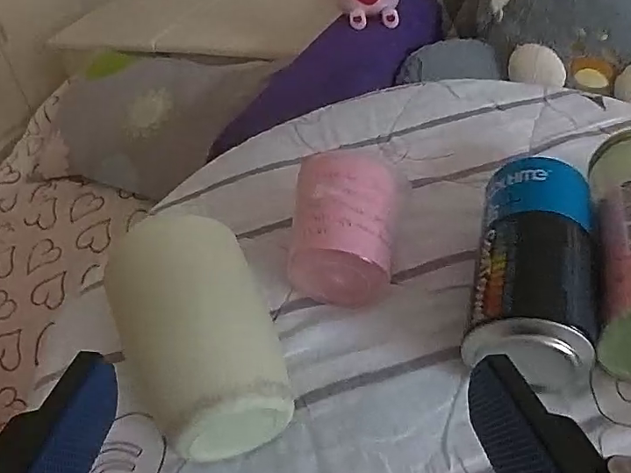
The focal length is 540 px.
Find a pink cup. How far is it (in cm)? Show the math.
Location: (346, 195)
Opposite edges: (333, 303), (353, 153)
Size in the image = √((353 − 333)² + (303 − 153)²) = 151 px
Actual size ≈ 8.4 cm
Depth = focal length × actual size ÷ size in the image = 540 × 8.4 ÷ 151 = 30.0 cm
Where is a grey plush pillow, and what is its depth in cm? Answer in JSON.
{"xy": [136, 124], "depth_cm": 107.7}
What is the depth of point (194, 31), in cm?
127.1
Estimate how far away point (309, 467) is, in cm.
23.5
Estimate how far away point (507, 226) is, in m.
0.253
